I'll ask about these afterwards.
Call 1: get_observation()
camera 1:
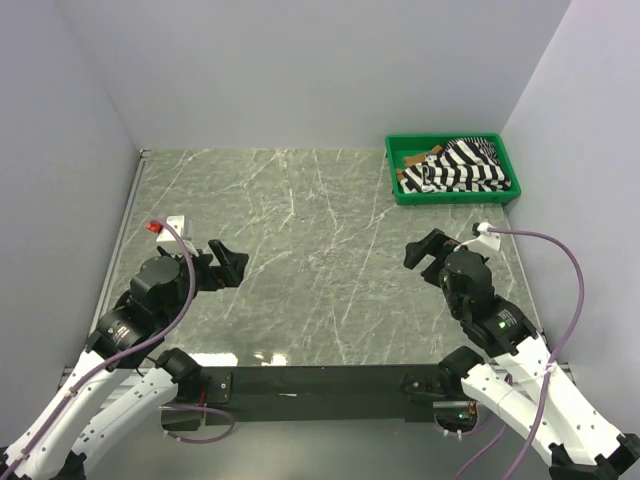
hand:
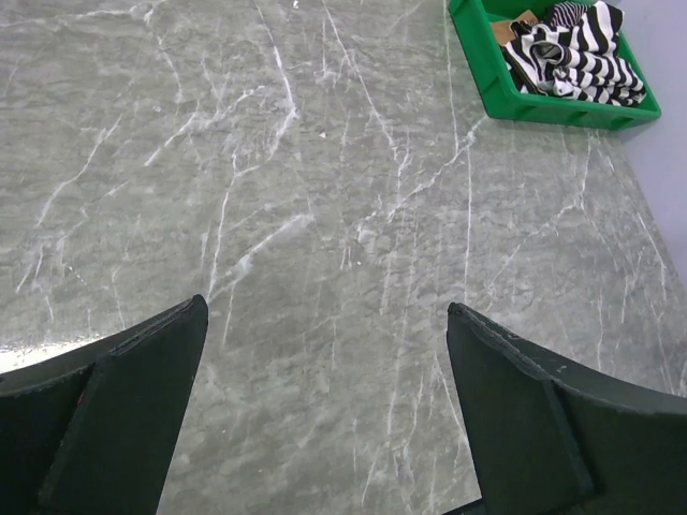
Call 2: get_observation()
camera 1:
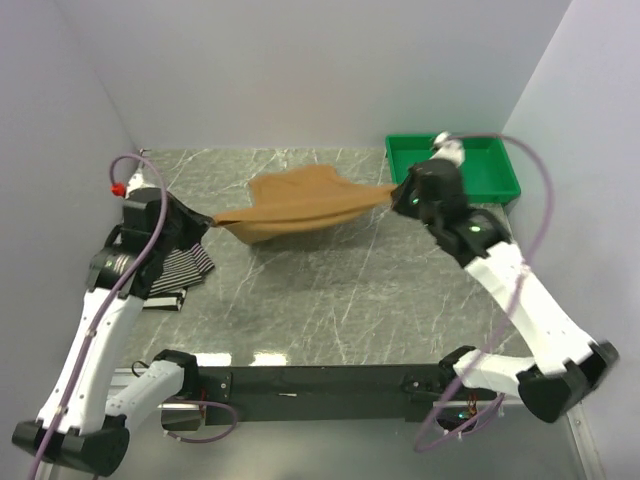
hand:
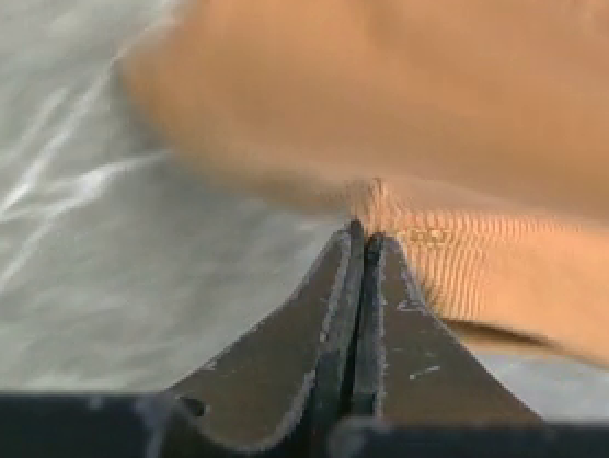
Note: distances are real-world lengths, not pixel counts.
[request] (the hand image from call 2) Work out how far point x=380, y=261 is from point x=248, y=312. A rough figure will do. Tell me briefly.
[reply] ~38 centimetres
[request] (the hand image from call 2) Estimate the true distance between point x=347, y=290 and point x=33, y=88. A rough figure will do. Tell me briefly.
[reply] Looks like 34 centimetres.
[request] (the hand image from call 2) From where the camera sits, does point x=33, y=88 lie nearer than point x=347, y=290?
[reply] no
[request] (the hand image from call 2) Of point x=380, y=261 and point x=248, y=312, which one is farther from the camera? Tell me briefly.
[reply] Probably point x=248, y=312.
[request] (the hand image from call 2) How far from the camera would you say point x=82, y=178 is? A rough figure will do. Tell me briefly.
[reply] 44 centimetres, roughly.
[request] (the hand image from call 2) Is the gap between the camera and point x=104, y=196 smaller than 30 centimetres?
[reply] no
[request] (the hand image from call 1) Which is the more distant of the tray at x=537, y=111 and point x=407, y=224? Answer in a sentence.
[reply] The tray at x=537, y=111 is more distant.
